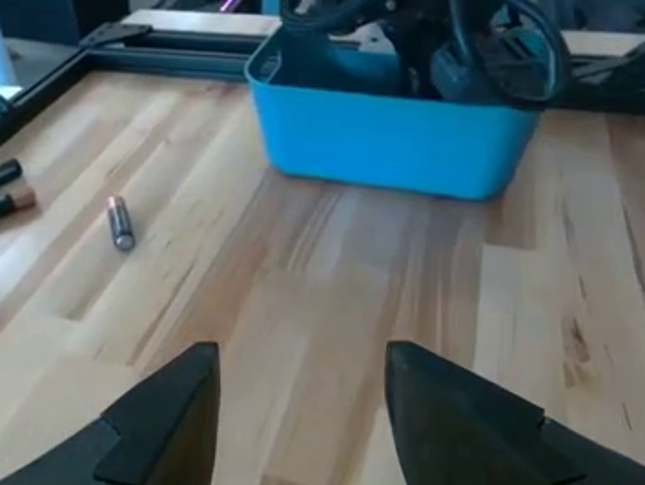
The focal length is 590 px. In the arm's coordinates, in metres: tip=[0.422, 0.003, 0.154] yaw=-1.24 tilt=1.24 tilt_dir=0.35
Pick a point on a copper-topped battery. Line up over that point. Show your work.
Copper-topped battery: pixel (4, 174)
Where the gripper would land: below the image
Offset right in the image ~ -0.222 m
Offset up in the image ~ 0.338 m
Image right, in the arm's axes = (cos(yaw), sin(yaw)) = (cos(-1.24), sin(-1.24)) = (0.325, -0.946)
Image up, in the arm's axes = (-sin(yaw), cos(yaw)) = (0.946, 0.325)
Move = offset right * image right + offset up * image up = -0.222 * (0.325, -0.946) + 0.338 * (0.946, 0.325) = (0.248, 0.320) m
New position = tip + move = (0.422, 0.003) + (0.248, 0.320) = (0.670, 0.323) m
Length of the move = sqrt(0.248**2 + 0.320**2) = 0.405 m
Lined up to begin with (within 0.02 m)? 0.405 >= 0.02, so no
